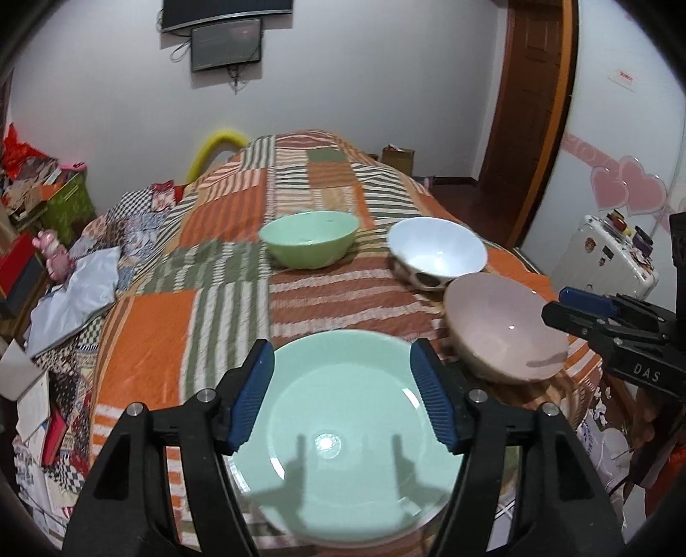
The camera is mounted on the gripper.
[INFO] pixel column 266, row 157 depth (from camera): 65.1 centimeters.
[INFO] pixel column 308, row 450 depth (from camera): 17.4 centimeters.
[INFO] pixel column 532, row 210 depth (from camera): 112.9 centimeters.
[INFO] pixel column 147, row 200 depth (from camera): 78.9 centimeters.
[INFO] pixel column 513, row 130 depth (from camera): 157.8 centimeters.
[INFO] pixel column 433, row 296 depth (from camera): 32.7 centimeters.
